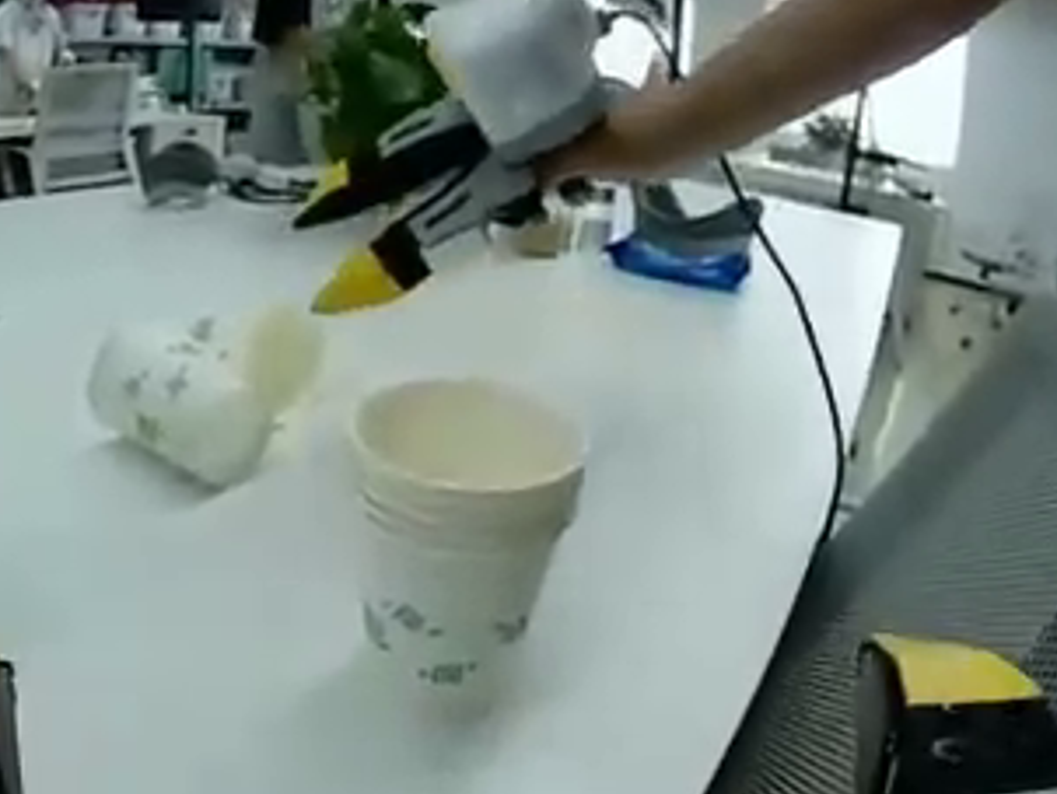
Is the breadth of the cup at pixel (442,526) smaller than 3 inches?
Yes

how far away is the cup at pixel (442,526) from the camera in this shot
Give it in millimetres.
Relative to the camera, the cup at pixel (442,526) sits at a depth of 190 millimetres.

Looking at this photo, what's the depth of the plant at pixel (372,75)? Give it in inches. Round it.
The plant at pixel (372,75) is at a depth of 33 inches.

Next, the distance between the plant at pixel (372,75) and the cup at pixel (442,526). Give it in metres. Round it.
The direct distance between the plant at pixel (372,75) and the cup at pixel (442,526) works out to 0.73 metres.

